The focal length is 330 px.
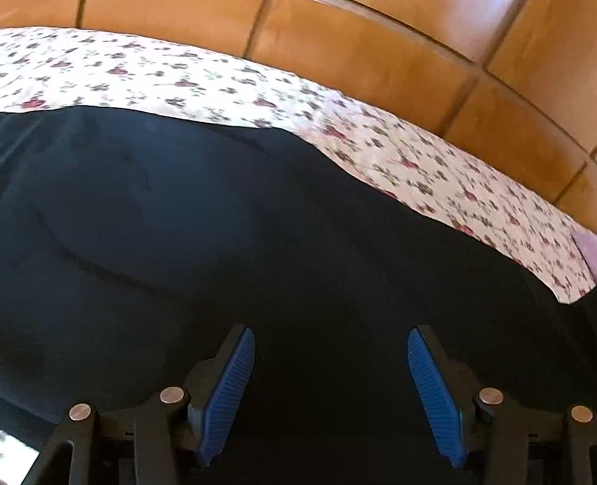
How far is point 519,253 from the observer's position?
347 millimetres

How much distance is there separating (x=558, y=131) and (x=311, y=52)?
52.8 cm

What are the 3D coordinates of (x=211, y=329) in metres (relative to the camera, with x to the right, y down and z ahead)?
(-0.039, 0.038, 0.137)

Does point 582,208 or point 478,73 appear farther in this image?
point 582,208

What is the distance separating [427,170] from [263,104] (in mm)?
219

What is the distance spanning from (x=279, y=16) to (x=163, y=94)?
0.873 ft

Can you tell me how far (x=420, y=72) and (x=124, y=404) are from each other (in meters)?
0.58

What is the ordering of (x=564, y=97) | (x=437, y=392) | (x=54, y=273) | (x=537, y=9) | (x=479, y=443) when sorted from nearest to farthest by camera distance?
1. (x=479, y=443)
2. (x=437, y=392)
3. (x=54, y=273)
4. (x=537, y=9)
5. (x=564, y=97)

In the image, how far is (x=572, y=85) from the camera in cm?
42.0

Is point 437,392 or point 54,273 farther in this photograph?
point 54,273

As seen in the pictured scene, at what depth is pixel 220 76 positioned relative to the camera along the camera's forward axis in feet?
1.24

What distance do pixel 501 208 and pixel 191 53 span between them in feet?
1.69

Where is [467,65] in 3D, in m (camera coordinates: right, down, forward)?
(0.287, -0.310, 0.455)

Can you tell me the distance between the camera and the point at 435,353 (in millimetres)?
92

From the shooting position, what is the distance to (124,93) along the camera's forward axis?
291 millimetres

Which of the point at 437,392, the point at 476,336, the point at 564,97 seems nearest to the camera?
the point at 437,392

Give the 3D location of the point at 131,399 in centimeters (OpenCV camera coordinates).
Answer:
(-6.6, 6.1, 10.5)

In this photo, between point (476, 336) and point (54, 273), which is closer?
point (54, 273)

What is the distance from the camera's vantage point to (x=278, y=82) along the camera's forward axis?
0.42 metres

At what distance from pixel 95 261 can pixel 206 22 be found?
1.612ft

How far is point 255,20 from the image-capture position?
444 mm

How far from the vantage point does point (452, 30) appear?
41.6cm

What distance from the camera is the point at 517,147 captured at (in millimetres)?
544
